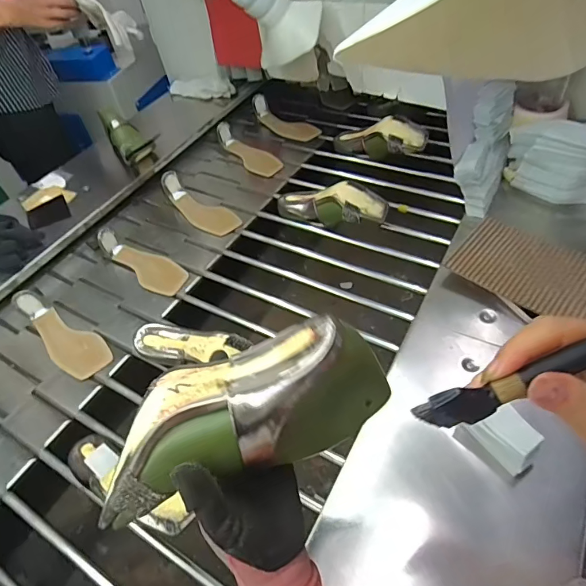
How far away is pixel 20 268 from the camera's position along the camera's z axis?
81.1 centimetres

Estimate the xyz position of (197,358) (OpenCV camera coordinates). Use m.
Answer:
(-0.139, 0.095, 0.617)

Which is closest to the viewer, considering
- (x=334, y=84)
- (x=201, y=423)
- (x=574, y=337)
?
(x=574, y=337)

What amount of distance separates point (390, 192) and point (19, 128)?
104.4 centimetres

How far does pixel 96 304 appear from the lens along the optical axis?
0.78m

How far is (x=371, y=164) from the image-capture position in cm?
95.0

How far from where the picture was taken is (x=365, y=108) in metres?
1.10

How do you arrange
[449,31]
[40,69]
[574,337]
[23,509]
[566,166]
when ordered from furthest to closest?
[40,69], [566,166], [23,509], [449,31], [574,337]

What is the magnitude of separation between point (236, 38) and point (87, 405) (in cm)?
90.2

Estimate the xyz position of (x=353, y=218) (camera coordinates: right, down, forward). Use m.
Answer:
(0.109, -0.136, 0.766)

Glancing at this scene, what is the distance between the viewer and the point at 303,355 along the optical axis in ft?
0.92

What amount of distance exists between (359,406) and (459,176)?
546 millimetres

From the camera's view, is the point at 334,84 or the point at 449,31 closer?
the point at 449,31

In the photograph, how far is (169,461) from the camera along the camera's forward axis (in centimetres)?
28.3

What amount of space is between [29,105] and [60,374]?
84.2 centimetres

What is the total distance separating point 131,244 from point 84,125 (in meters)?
0.88

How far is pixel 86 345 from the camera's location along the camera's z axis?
0.72 m

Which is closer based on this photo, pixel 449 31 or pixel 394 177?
pixel 449 31

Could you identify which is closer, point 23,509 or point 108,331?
point 23,509

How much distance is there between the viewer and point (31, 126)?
1.24 meters

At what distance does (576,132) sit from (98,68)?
53.46 inches

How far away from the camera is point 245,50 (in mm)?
1052

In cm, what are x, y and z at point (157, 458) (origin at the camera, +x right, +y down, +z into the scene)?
(-9.0, 11.0, 28.2)
